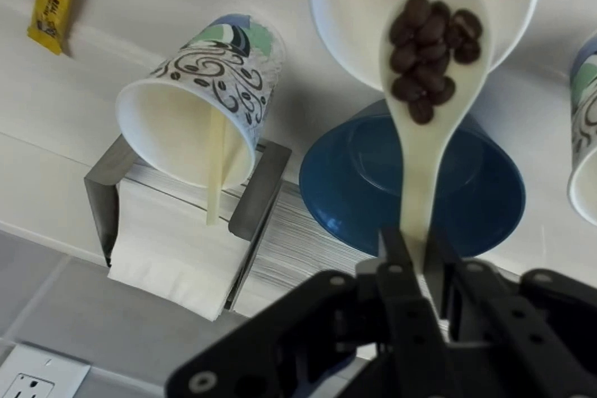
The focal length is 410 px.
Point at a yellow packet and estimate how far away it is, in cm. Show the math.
Location: (50, 14)
Endpoints: (32, 17), (66, 24)
Size in the image = √((66 - 32)² + (24 - 17)²) = 35 px
Physical size ≈ 2.8 cm
Distance from the camera = focal length · physical size / size in the image = 410 · 2.8 / 35 = 32.8 cm
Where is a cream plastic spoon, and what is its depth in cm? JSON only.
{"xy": [423, 138], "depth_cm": 15.8}
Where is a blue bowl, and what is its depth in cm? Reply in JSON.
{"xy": [350, 171], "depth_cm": 38.9}
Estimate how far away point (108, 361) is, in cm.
40.7
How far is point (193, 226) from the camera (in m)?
0.375
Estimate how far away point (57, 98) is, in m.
0.427
